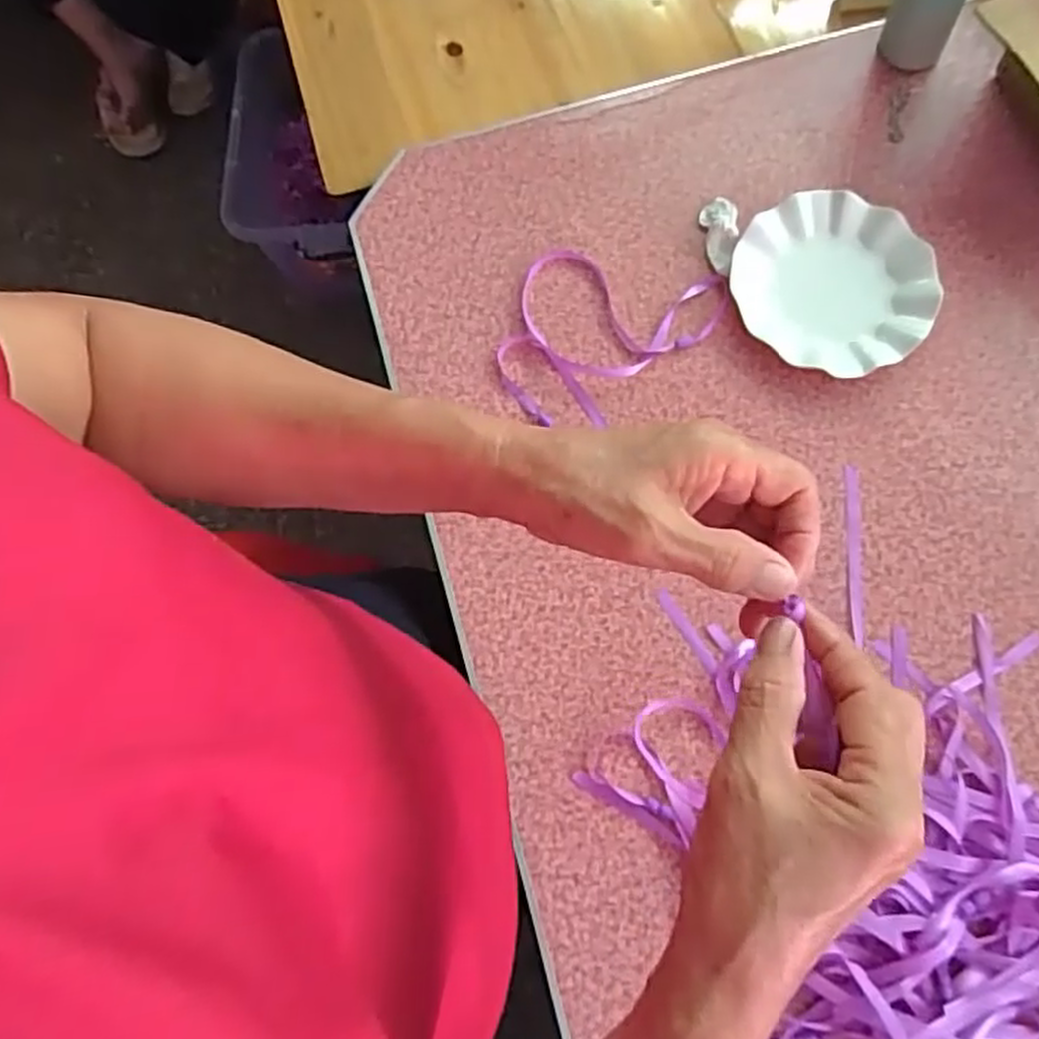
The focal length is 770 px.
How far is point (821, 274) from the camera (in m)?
0.694
